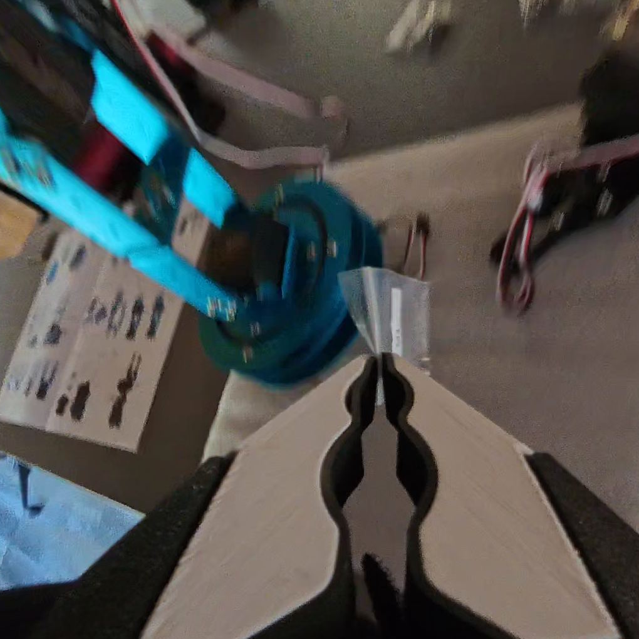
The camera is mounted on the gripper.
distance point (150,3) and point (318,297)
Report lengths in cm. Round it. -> 238
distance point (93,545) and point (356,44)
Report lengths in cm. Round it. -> 274
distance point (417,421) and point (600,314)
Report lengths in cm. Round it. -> 17
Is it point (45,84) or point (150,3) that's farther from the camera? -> point (150,3)
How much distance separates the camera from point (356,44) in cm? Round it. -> 49
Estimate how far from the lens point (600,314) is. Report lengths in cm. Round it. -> 23
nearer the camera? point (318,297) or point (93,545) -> point (318,297)
